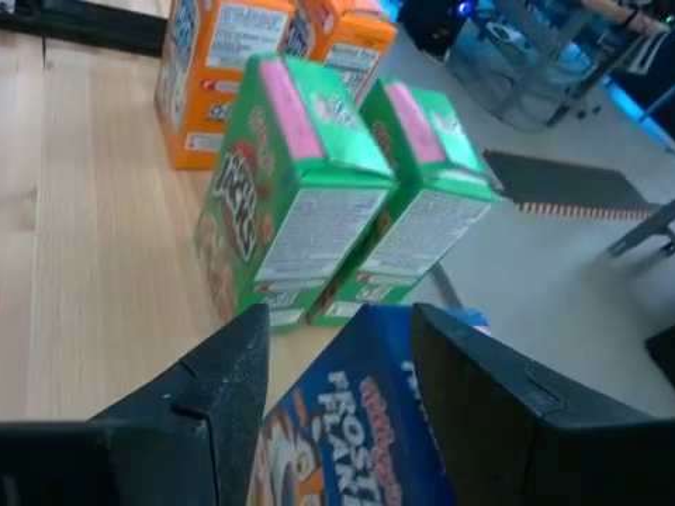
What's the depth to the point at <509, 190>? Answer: 250.7 cm.
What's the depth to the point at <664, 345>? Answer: 208.5 cm.
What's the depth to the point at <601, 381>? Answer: 186.5 cm.
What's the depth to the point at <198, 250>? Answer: 25.8 cm.
